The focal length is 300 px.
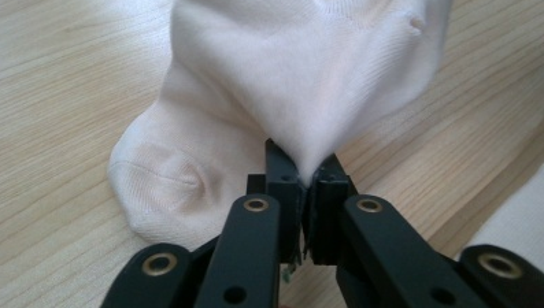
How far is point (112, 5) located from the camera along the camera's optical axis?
0.18 metres

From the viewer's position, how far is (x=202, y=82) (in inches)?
4.04

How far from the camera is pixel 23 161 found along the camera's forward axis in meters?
0.13

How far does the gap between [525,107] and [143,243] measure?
0.18 metres

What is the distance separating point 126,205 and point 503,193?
14.7 cm

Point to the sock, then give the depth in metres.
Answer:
[303,79], 0.084 metres

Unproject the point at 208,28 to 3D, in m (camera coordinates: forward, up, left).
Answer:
(0.089, 0.038, 0.019)

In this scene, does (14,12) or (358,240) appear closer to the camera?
(358,240)

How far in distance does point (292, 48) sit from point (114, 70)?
112mm

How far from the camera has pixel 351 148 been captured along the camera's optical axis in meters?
0.13

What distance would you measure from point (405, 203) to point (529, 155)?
0.06 m

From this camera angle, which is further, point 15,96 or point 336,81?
point 15,96

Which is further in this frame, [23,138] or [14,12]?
[14,12]

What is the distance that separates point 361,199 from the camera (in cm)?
7.4

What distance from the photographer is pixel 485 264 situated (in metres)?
0.06

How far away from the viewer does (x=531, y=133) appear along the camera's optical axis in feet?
0.43

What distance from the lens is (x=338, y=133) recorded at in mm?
84

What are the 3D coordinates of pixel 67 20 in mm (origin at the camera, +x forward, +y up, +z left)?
(173, 79, 122)
